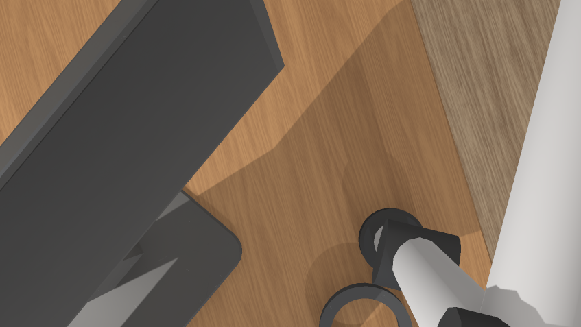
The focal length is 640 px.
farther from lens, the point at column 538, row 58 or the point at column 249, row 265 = the point at column 538, row 58
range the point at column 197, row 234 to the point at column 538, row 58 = 1199mm
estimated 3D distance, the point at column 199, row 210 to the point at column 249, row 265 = 85mm
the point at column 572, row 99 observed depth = 267mm
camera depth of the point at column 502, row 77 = 1617mm
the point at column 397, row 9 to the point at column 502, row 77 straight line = 976mm
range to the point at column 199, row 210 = 727mm
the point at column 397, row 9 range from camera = 733mm
